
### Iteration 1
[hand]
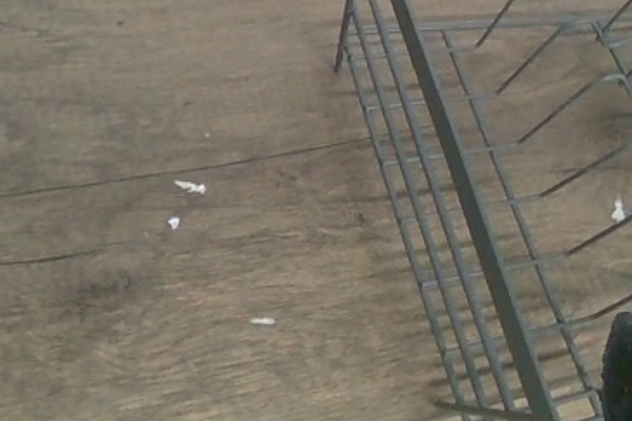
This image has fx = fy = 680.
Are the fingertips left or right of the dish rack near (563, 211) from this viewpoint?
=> Left.

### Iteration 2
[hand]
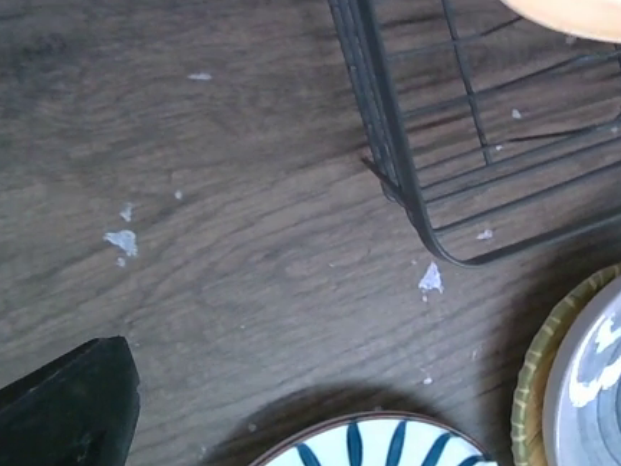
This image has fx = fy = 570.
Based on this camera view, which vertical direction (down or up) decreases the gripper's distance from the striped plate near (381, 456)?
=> Down.
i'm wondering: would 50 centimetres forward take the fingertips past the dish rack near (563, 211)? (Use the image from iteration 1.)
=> Yes.
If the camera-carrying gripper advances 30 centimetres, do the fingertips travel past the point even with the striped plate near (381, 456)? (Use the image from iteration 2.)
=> Yes.
